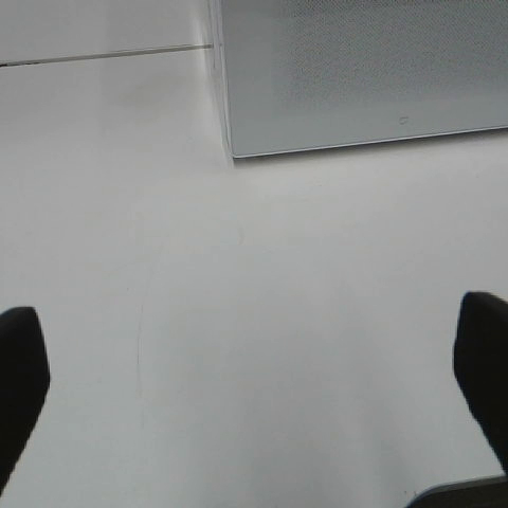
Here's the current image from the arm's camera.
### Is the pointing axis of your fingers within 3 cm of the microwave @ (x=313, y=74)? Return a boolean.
false

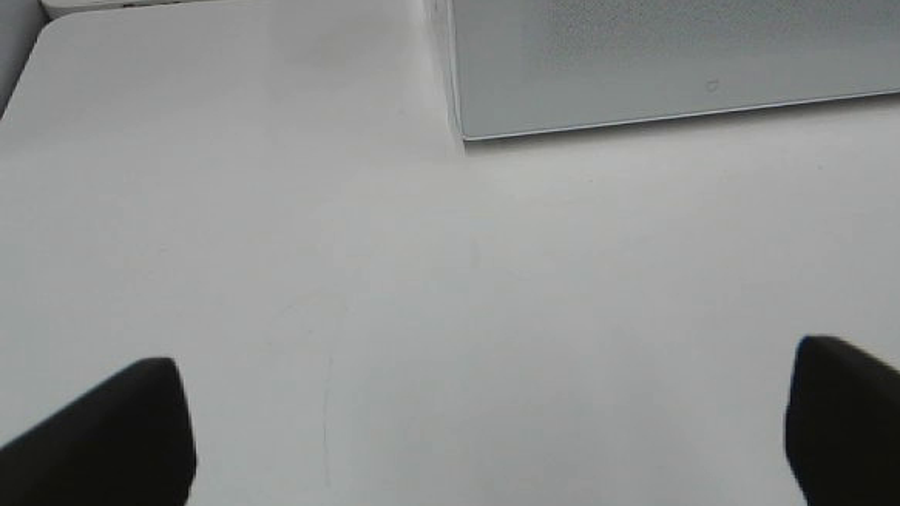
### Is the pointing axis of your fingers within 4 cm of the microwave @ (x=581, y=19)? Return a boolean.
false

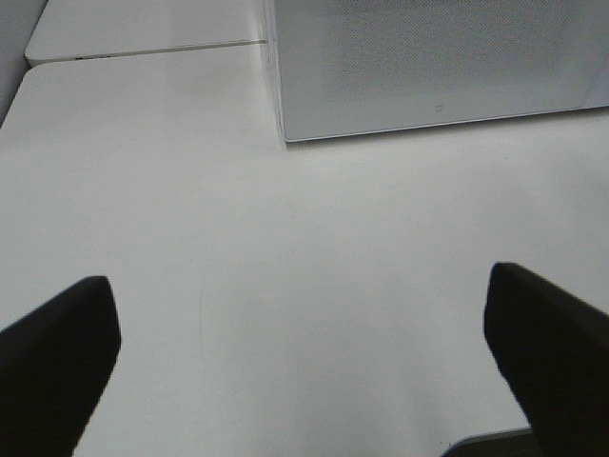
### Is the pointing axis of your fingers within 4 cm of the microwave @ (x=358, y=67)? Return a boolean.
false

